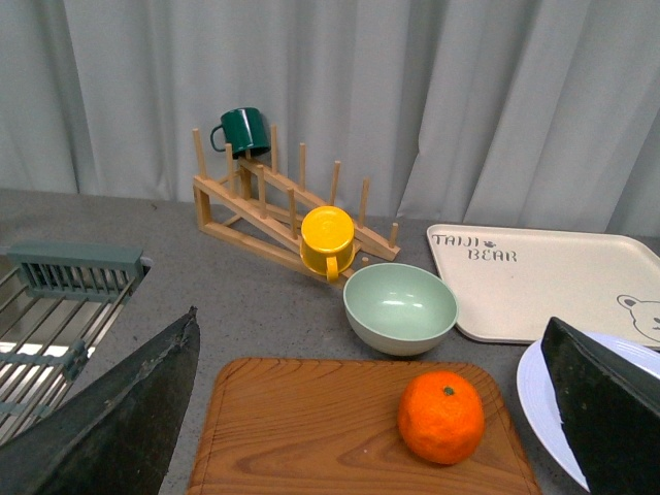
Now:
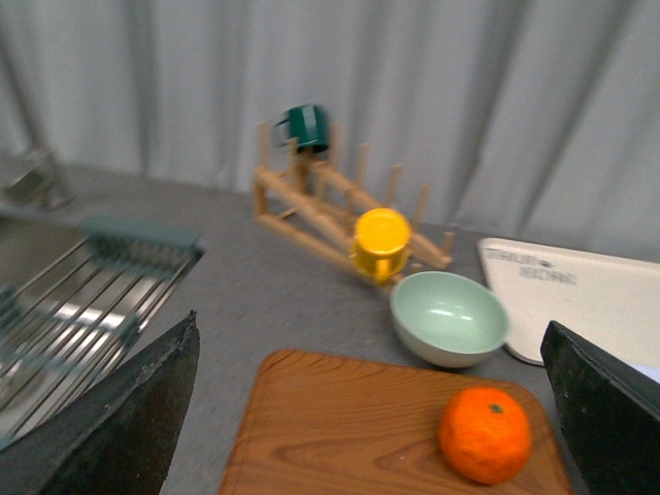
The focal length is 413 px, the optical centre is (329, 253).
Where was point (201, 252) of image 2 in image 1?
[146, 268]
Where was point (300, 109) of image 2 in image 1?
[234, 113]
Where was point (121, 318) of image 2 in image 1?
[65, 347]
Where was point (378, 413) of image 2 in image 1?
[339, 410]
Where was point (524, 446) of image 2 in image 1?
[477, 423]
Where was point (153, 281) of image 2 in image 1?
[97, 304]
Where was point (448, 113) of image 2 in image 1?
[382, 107]
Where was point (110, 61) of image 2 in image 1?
[25, 75]
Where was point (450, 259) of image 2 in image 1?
[397, 249]
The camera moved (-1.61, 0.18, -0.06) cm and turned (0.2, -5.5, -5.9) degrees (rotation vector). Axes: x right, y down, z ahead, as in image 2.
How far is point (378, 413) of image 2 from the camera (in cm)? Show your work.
In image 1: (339, 410)
Lens distortion: small
Corrected for the turn = (339, 410) rotated by (-0.2, 5.5, 5.9) degrees = (362, 415)
Shift in x = 362 - 378 = -16 px
Pixels from centre = 362 - 329 = 33 px
Depth = (focal length · move right - pixels from centre · move ahead) / shift = (413 · (-1.61) - 33 · (-0.06)) / (-16) = (-664.93 - (-1.98)) / (-16) = -662.95 / (-16) = 41.4 cm
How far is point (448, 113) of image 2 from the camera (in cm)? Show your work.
In image 1: (382, 107)
Lens distortion: small
Corrected for the turn = (382, 107) rotated by (-0.2, 5.5, 5.9) degrees = (438, 114)
Shift in x = 438 - 448 = -10 px
Pixels from centre = 438 - 329 = 109 px
Depth = (focal length · move right - pixels from centre · move ahead) / shift = (413 · (-1.61) - 109 · (-0.06)) / (-10) = (-664.93 - (-6.54)) / (-10) = -658.39 / (-10) = 65.8 cm
